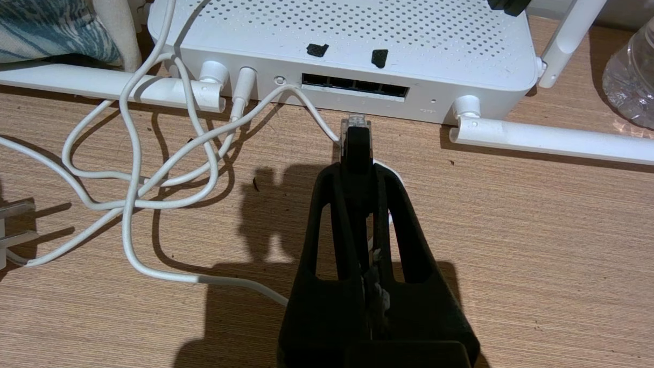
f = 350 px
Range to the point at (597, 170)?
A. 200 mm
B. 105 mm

A. 200 mm

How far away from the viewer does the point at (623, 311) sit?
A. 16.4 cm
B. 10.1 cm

A. 16.4 cm

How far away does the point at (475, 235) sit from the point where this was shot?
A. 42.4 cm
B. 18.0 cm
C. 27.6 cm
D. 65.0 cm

B. 18.0 cm

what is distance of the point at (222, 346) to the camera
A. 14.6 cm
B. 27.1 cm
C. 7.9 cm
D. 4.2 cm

A. 14.6 cm

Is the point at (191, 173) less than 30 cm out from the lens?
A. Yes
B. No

A. Yes

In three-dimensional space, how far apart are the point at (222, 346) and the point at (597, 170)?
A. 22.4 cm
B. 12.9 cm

A. 22.4 cm

